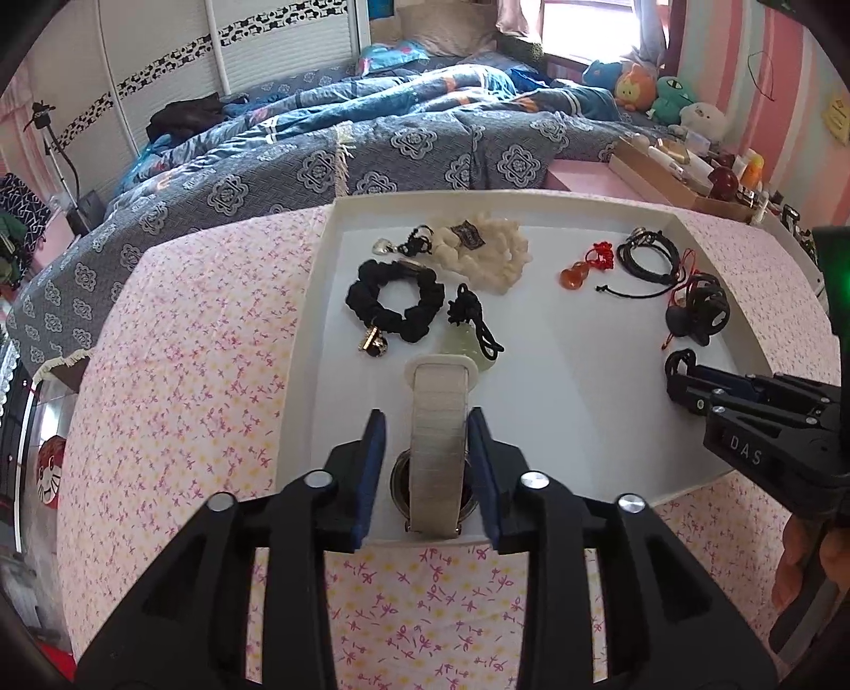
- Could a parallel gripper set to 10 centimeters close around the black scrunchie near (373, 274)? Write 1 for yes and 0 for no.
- 1
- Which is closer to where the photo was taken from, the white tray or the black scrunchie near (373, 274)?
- the white tray
